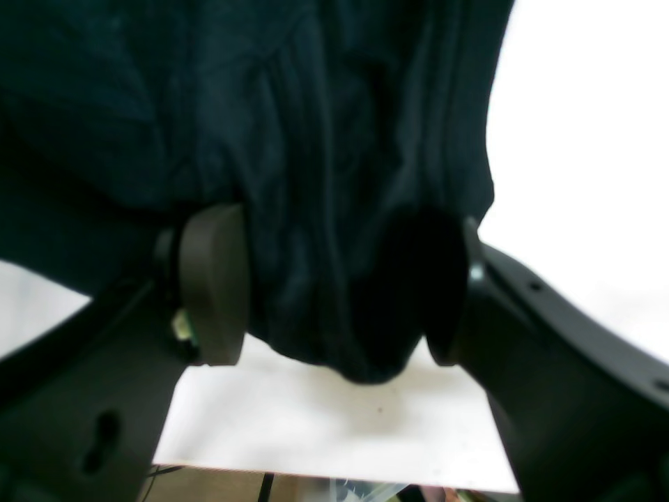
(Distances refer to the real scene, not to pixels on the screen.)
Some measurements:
* **spatial distance pixel [450, 96] to pixel [364, 179]:** 2.8 cm.
* **pixel [450, 96] observed depth:** 9.1 cm.
* **measured depth of pixel [364, 179]:** 9.7 cm.
* **camera range to pixel [265, 132]:** 9.5 cm.
* **distance from camera to pixel [557, 210]:** 11.2 cm.
* **pixel [383, 121] observed depth:** 9.3 cm.
